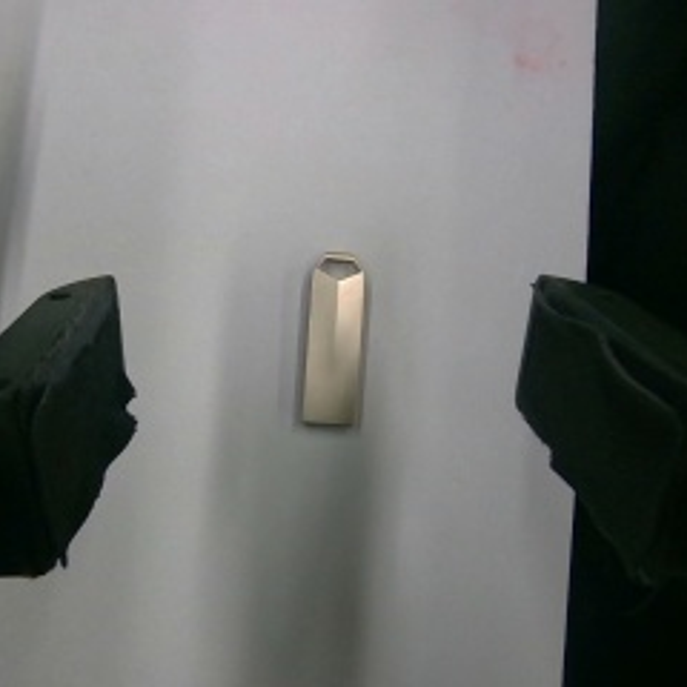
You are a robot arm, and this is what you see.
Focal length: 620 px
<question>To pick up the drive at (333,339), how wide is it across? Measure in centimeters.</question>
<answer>1.2 cm</answer>
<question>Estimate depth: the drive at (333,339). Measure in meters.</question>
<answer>0.140 m</answer>
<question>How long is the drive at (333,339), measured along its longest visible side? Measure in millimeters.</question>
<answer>39 mm</answer>
